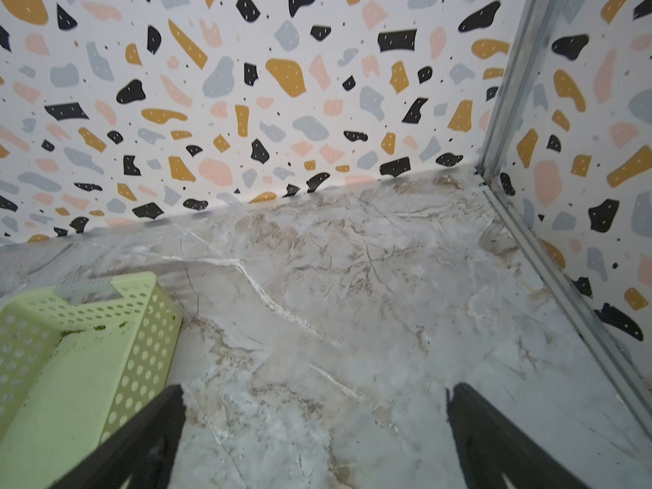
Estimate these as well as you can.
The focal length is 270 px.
Does the gap between the lens and the spot at (532,265) exceed 60 centimetres? Return a boolean.
false
Which of the spot at (151,413) and the spot at (528,110) is at the front, depth-wise?
spot at (151,413)
Tell me the distance from the viewpoint to the spot at (639,211). Answer in centimetres.
30.1
Does the spot at (258,215) appear closer to the camera than the spot at (233,386) in this picture? Return a boolean.
false
What depth would a depth sensor at the camera report for the spot at (188,157), in centimetres?
47.6
